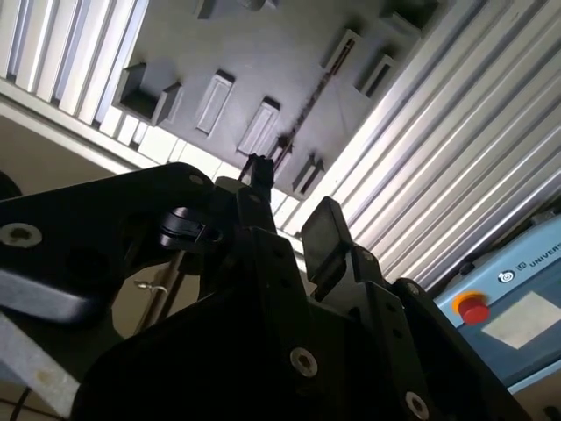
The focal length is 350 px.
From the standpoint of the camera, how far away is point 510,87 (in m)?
0.309

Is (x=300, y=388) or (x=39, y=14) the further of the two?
(x=39, y=14)

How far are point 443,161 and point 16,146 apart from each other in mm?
434

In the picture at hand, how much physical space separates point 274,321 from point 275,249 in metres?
0.025

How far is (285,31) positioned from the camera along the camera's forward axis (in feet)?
0.940

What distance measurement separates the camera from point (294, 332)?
0.221 feet

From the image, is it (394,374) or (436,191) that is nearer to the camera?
(394,374)

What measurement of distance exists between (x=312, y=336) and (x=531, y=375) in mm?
545

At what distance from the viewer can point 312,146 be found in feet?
1.097

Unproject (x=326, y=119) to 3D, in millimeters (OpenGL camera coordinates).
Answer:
(44, 84, -322)

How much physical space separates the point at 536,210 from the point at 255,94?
1.060 feet

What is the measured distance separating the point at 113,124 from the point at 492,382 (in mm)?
354

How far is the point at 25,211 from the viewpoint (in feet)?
0.225

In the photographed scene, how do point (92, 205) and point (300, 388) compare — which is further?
point (92, 205)

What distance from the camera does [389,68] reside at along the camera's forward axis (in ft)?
0.919

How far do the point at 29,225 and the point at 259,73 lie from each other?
26.8cm

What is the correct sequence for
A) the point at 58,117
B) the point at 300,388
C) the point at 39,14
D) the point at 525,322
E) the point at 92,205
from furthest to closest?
the point at 525,322 → the point at 58,117 → the point at 39,14 → the point at 92,205 → the point at 300,388

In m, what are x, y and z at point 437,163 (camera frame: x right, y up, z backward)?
(0.159, 0.047, -0.348)

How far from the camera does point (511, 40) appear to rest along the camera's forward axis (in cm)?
29.1

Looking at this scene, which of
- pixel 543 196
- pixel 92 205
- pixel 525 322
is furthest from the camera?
pixel 525 322

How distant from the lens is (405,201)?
1.213ft

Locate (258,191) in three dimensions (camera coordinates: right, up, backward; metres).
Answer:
(-0.007, 0.006, -0.121)

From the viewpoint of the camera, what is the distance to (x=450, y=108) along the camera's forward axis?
0.320m
